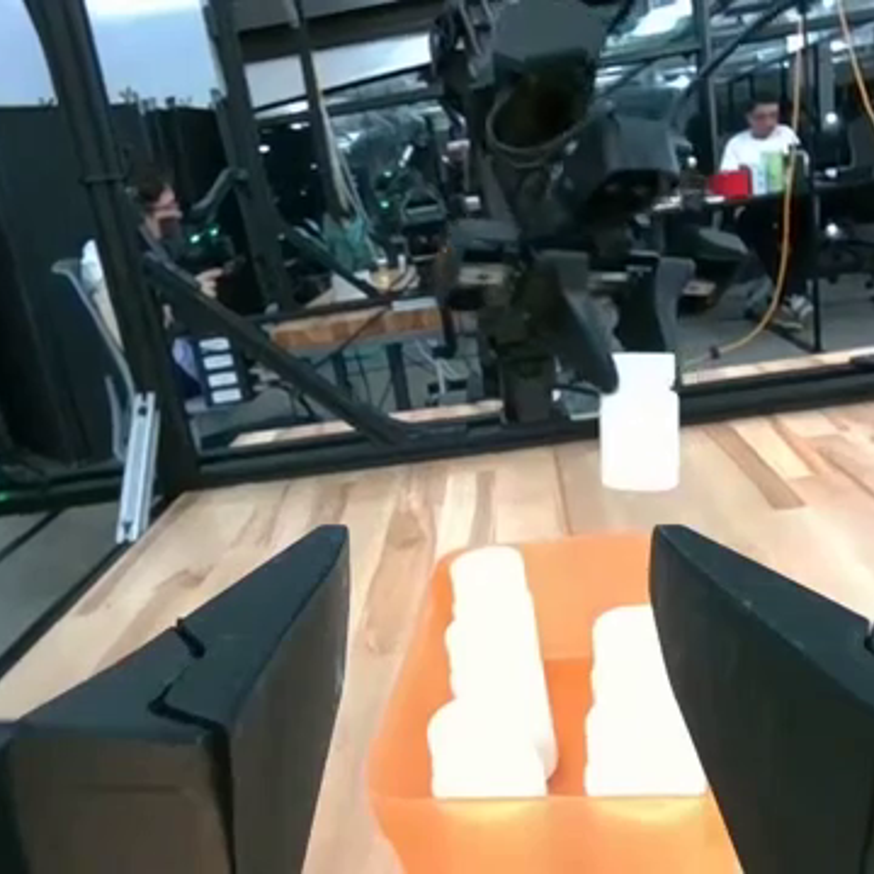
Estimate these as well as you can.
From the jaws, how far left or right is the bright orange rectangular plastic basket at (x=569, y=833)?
2.9cm to the right.

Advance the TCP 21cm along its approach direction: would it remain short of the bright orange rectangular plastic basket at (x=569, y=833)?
No.

